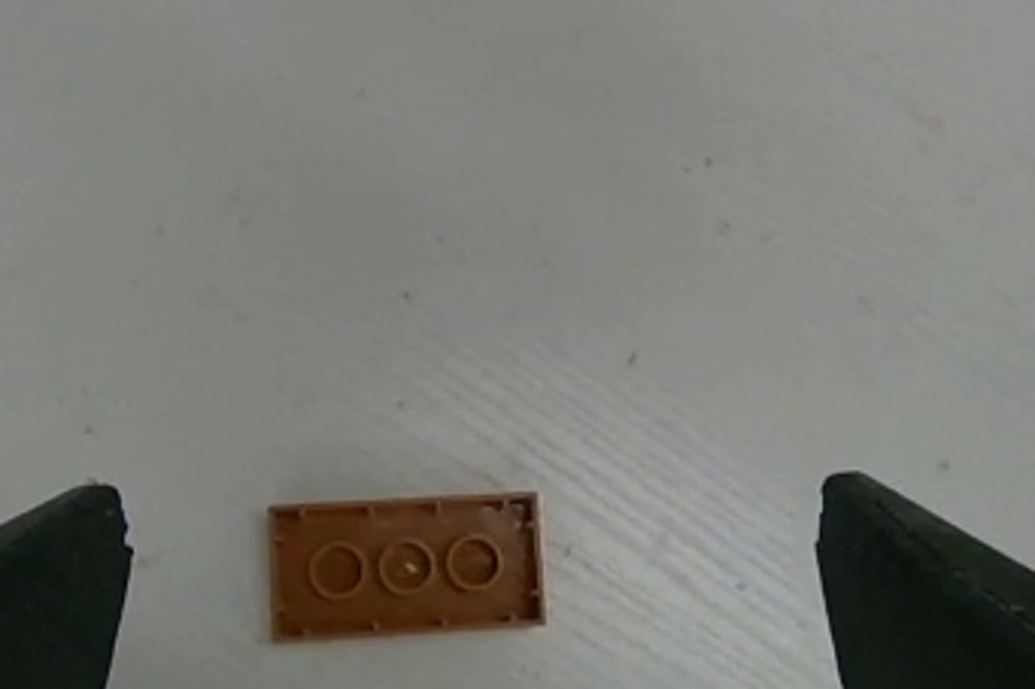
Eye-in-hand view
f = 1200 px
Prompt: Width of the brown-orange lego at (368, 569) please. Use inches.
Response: 1.2

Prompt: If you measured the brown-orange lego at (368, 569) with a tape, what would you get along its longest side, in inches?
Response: 2.4

